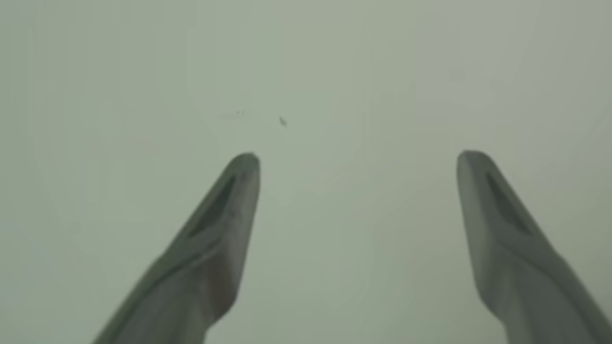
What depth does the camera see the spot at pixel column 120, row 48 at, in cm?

38.4 cm

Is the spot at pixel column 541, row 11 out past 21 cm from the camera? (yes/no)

Yes

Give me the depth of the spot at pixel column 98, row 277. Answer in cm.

42.2 cm

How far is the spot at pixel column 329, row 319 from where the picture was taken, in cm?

46.7 cm

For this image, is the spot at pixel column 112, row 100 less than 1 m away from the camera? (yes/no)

Yes

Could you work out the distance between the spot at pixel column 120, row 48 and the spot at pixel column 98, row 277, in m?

0.186 m

